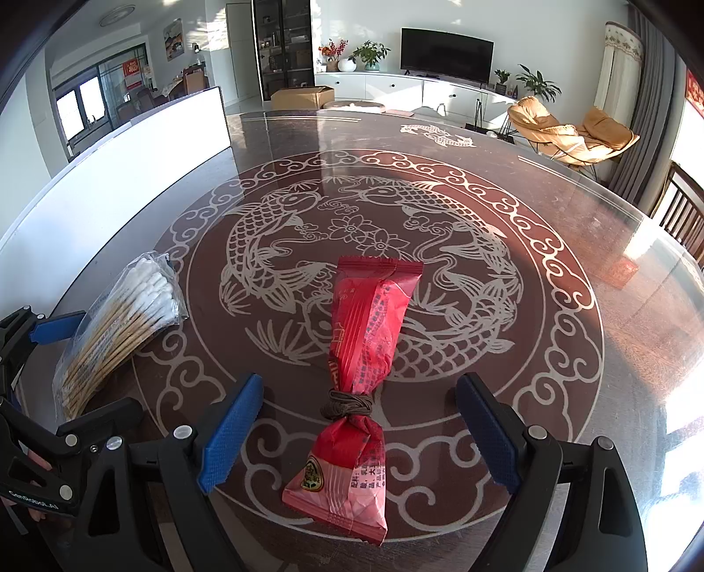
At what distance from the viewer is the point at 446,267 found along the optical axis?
0.16 metres

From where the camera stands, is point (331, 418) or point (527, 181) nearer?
point (331, 418)

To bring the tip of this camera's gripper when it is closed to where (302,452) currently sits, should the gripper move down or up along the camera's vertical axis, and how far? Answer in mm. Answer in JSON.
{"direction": "down", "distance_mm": 27}

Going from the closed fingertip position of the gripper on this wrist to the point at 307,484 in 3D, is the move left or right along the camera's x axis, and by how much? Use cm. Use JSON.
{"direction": "left", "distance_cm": 1.8}

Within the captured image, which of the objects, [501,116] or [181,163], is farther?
[501,116]

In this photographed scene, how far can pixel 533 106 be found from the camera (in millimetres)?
1187

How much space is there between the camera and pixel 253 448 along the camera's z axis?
0.10 meters

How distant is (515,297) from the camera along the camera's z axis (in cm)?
14.9

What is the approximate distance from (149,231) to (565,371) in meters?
0.35

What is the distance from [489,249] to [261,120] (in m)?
0.48

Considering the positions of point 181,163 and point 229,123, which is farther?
point 229,123

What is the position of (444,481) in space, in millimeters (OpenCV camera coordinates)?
(37, 75, 91)

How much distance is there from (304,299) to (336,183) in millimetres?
132

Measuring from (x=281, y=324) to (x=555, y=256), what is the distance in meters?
0.21

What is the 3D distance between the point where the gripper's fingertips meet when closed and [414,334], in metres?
0.04

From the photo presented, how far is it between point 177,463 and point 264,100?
380.1 cm

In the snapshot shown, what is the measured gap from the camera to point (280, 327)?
0.452ft

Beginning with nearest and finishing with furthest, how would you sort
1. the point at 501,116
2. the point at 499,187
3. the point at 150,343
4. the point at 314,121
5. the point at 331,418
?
the point at 331,418, the point at 150,343, the point at 499,187, the point at 314,121, the point at 501,116

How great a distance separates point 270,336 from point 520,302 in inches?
5.79

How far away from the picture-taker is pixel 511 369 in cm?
12.1

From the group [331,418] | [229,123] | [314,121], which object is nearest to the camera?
[331,418]

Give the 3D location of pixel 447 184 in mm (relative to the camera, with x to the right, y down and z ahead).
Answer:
(86, -112, 230)

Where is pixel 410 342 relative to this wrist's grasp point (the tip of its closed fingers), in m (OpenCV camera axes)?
(0.025, -0.017, 0.003)

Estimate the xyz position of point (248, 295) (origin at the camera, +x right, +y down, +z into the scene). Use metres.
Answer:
(-0.064, -0.004, 0.151)

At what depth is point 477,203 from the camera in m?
0.21

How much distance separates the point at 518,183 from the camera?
0.25 meters

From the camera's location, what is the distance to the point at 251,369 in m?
0.12
